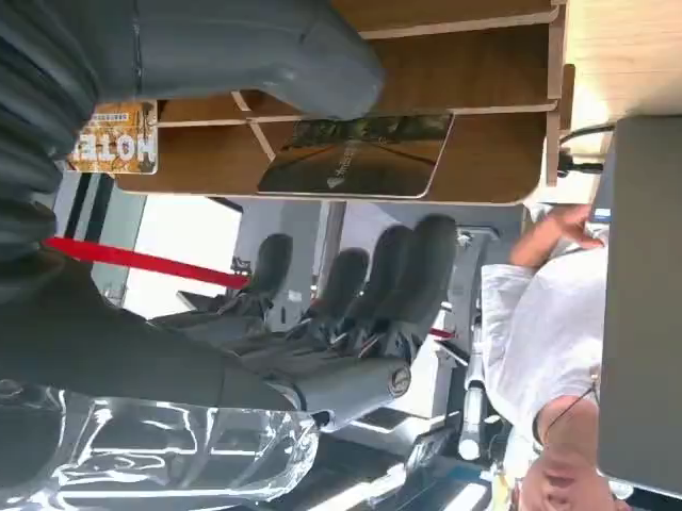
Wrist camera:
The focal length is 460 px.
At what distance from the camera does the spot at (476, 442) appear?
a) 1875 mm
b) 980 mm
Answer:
a) 1875 mm
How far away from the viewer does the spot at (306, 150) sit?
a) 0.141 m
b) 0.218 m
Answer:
a) 0.141 m
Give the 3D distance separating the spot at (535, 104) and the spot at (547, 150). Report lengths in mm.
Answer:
21 mm
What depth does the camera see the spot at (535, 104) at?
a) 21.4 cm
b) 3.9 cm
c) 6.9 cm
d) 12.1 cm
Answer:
d) 12.1 cm
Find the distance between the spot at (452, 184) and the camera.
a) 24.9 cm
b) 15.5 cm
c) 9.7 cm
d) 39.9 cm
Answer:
b) 15.5 cm
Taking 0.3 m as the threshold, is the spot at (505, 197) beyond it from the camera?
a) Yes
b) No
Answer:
b) No
